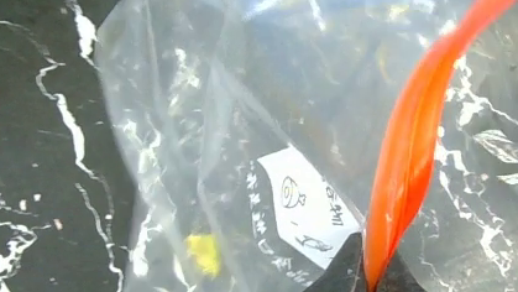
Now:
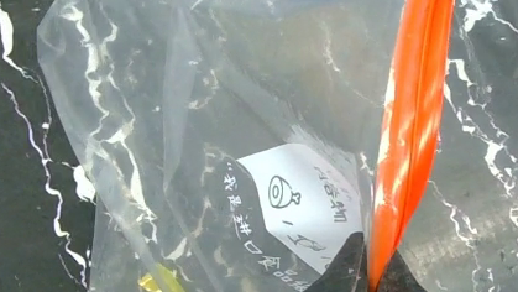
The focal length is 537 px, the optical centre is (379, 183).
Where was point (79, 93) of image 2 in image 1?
[133, 190]
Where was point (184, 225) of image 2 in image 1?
out of view
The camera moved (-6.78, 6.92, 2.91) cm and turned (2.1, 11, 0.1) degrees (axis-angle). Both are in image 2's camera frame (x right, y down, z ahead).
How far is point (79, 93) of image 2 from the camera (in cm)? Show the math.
Same point in image 1: (133, 190)
Lens distortion: small
Without the rotation = (133, 190) rotated by (-2.1, -11, -0.1) degrees = (-6, 212)
Parallax in y = 212 - 93 = 119 px
Pixels from centre = 212 - 183 = 29 px
Depth = (focal length × move down - pixels from centre × move ahead) / parallax = (537 × 6.92 - 29 × 2.91) / 119 = (3716.04 - 84.39) / 119 = 3631.65 / 119 = 30.5 cm
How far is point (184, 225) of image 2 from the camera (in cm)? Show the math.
Same point in image 1: out of view, so can't triangulate
Depth ≈ 30.9 cm
